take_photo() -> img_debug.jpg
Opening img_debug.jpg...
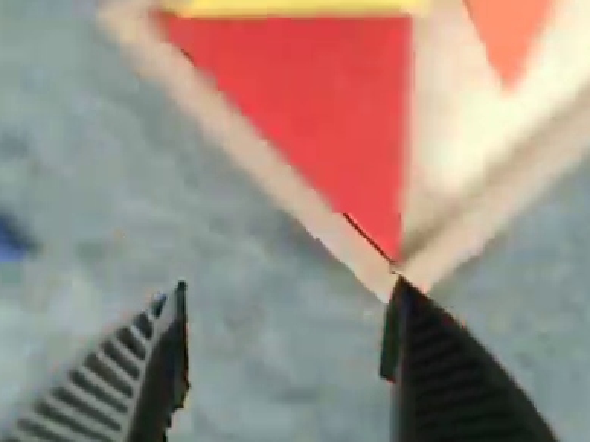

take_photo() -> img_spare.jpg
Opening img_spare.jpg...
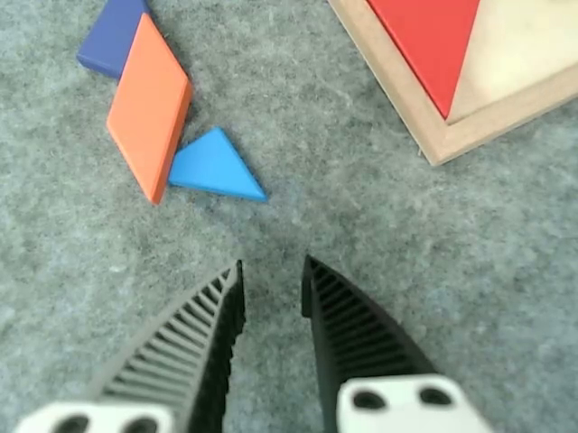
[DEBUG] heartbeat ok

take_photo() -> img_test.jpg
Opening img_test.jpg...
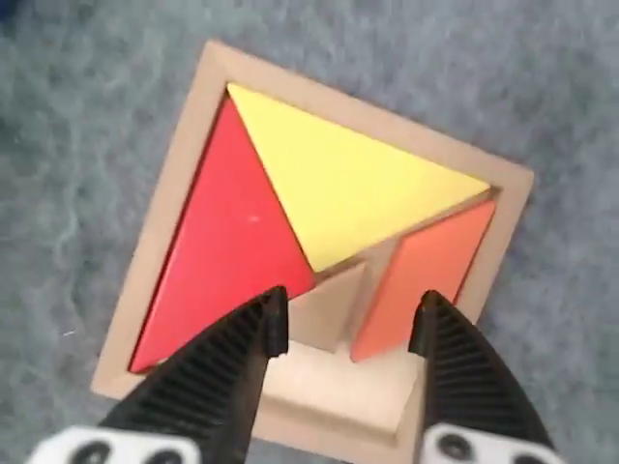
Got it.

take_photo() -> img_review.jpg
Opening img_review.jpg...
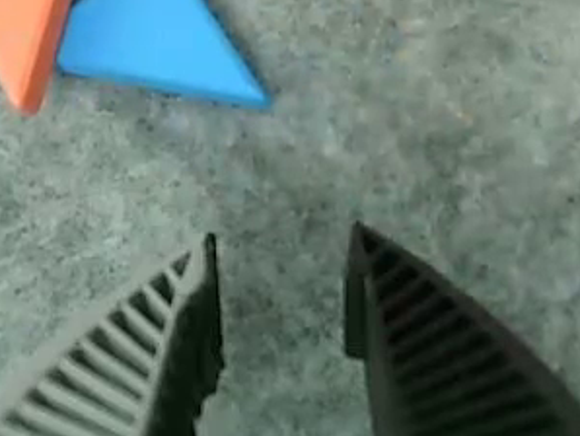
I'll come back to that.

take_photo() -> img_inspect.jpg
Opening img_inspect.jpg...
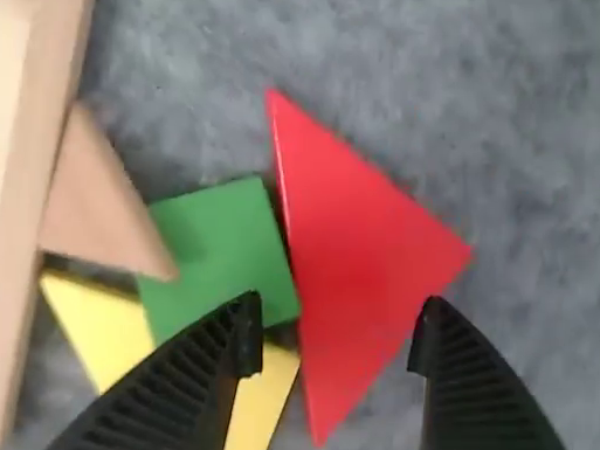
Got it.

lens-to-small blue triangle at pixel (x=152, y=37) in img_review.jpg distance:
0.15m
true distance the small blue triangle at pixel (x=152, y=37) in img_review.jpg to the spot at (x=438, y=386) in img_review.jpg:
0.08m
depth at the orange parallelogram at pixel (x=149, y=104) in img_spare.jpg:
0.15m
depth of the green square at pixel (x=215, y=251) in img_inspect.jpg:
0.13m
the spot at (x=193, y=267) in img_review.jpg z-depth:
0.12m
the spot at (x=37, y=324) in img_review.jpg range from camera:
0.15m
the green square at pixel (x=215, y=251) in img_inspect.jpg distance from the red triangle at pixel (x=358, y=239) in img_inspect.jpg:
0.04m
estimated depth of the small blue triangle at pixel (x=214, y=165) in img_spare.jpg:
0.15m
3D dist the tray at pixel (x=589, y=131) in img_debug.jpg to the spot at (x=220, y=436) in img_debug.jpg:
0.14m
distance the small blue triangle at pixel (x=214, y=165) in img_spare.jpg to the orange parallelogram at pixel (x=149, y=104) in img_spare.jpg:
0.03m
